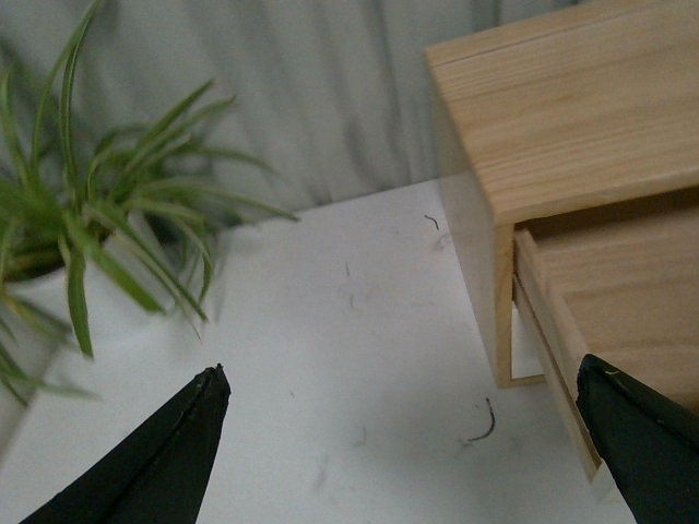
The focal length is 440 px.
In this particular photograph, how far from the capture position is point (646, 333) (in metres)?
0.254

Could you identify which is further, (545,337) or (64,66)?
(64,66)

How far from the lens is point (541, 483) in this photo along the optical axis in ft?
1.089

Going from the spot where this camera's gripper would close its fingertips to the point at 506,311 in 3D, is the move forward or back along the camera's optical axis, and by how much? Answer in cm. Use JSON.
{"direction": "forward", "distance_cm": 20.2}

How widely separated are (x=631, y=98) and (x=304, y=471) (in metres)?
0.381

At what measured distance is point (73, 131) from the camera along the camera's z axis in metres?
0.522

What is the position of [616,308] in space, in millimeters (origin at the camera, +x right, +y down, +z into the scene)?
(166, 25, 270)

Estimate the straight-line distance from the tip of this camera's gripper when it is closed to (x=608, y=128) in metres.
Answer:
0.242

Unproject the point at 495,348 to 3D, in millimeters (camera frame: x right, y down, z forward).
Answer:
(117, 65, 351)

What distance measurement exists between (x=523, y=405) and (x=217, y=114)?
1.510ft

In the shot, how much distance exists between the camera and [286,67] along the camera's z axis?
19.45 inches

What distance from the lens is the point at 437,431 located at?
1.248 ft

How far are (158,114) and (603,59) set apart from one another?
46.6cm

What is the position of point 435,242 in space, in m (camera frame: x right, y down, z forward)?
(0.106, -0.031, 0.539)

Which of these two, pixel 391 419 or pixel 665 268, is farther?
pixel 391 419

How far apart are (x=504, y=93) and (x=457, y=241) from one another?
0.186 metres

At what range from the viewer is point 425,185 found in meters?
0.620

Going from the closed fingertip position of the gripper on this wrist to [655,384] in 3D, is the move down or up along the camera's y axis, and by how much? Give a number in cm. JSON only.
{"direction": "down", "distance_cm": 4.1}

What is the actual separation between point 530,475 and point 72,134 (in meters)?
0.606

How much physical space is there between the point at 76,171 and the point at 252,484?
16.43 inches

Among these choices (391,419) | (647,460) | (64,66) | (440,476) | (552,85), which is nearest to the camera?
(647,460)

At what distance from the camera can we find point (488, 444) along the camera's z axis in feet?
1.186

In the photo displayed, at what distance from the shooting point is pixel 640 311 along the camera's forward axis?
26.5 cm

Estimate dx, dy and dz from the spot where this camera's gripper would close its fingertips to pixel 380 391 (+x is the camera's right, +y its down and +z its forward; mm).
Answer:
(21, 98, 321)

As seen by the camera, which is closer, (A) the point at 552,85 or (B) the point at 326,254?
(A) the point at 552,85

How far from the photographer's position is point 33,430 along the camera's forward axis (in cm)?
49.8

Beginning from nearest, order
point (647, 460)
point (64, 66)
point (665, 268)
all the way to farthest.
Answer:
point (647, 460) → point (665, 268) → point (64, 66)
